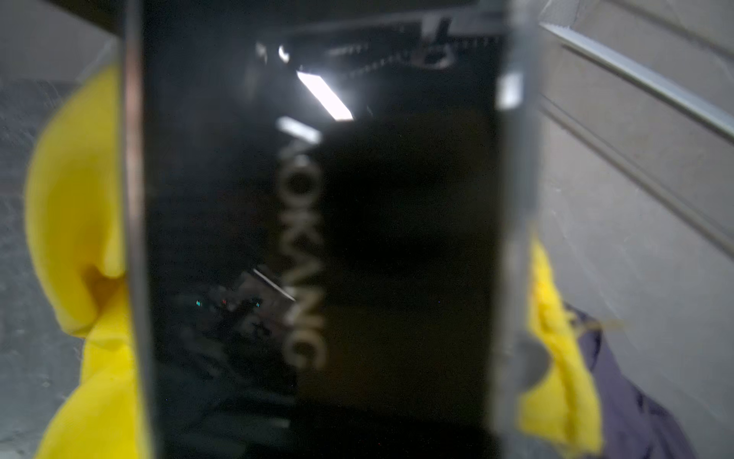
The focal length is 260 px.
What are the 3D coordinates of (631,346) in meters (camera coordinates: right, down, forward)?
(0.420, 0.164, 0.388)

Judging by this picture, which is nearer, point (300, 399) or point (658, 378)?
point (300, 399)

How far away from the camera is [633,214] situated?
1.194ft

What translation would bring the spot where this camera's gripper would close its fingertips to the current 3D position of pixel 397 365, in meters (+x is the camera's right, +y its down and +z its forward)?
(0.008, -0.024, -0.041)

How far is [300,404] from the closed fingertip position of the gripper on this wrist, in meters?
0.058

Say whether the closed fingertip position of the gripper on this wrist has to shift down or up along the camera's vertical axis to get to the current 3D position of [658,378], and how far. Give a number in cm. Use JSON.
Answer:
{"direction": "down", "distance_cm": 14.9}

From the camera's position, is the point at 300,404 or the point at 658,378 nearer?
the point at 300,404

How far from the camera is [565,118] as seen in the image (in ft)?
1.319

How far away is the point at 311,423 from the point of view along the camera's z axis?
42 millimetres

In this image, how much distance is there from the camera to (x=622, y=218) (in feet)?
1.224

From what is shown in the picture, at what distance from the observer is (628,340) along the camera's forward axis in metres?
0.390

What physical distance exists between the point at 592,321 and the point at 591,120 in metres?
0.288

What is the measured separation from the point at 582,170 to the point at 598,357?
0.256 meters

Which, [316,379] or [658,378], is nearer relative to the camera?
[316,379]

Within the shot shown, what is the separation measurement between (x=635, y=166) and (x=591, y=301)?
0.652 feet

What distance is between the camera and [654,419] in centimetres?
36.1

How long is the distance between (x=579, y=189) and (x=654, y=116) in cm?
11.0

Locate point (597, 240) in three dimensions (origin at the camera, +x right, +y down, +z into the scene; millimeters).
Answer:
(378, 15, 398)

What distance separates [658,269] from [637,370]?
0.150 metres

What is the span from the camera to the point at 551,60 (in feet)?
1.322

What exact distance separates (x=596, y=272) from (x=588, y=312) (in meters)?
0.065

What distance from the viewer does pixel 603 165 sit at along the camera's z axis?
37.8cm

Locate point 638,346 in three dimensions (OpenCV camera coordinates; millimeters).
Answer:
(424, 162, 383)

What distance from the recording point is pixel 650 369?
0.377m
